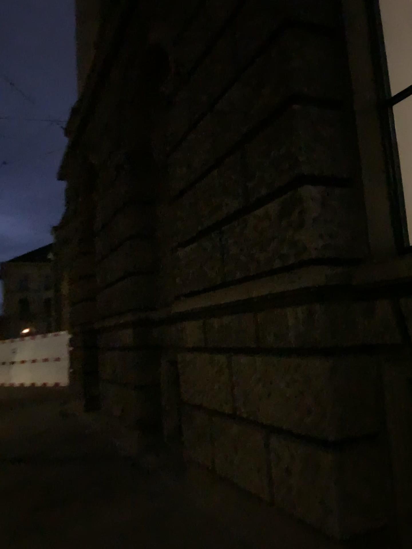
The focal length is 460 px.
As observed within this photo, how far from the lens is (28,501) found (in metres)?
4.29

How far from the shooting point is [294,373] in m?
2.81

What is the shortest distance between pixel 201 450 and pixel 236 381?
1.01 m

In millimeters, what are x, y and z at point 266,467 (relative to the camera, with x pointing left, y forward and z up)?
(-410, 3088, -1339)

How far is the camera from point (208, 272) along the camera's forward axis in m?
3.90

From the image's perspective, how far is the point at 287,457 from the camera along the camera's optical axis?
288 cm

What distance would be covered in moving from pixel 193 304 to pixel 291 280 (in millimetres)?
1405

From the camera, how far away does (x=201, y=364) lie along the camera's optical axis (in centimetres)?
404

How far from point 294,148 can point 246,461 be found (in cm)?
221

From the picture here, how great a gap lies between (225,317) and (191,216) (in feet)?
3.66

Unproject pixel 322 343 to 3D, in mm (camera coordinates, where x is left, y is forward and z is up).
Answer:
(-683, 2686, -436)

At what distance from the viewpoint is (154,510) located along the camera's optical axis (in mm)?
3932

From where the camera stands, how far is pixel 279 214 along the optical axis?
300cm

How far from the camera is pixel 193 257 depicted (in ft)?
13.7

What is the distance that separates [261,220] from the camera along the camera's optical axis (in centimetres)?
316

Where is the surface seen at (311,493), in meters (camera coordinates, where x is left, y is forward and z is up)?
(-0.61, 2.62, -1.29)
